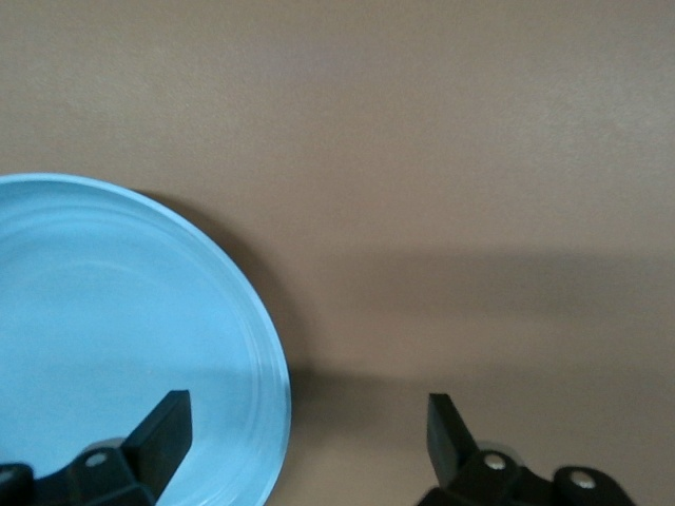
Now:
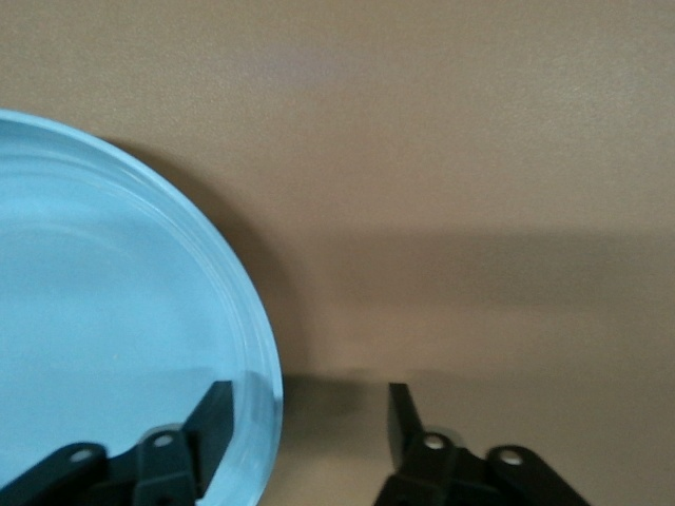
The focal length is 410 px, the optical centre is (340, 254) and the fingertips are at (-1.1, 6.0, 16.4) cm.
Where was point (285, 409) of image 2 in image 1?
[295, 398]
